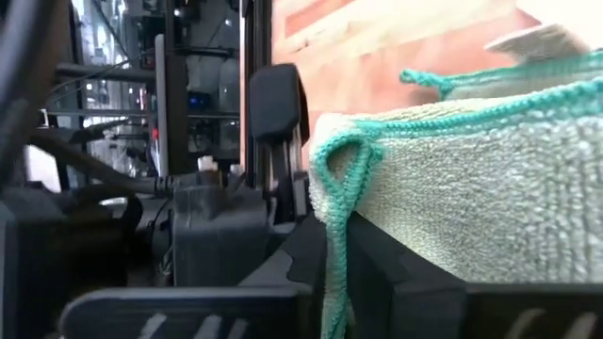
Of the spot at pixel (414, 31) and the spot at pixel (216, 18), the camera is closer to the spot at pixel (414, 31).
The image puts the spot at pixel (422, 39) at a depth of 18.9 centimetres.
From the lens, the spot at pixel (274, 32) is about 43.5 centimetres away.
